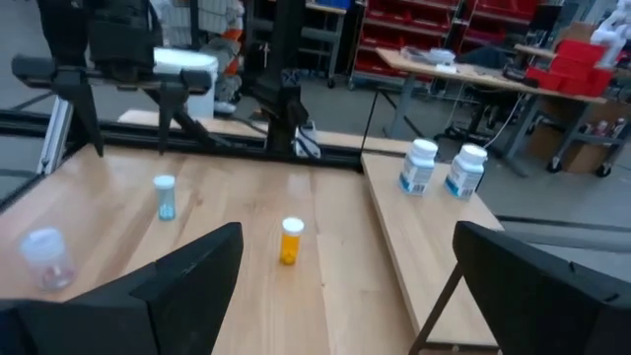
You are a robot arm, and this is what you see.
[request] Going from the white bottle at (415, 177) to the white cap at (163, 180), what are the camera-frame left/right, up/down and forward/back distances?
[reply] left by 14.3 inches / down by 0.2 inches / back by 3.2 inches
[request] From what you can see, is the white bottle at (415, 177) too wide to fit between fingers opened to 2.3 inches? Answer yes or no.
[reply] no
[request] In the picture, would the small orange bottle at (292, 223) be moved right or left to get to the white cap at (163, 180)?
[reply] left
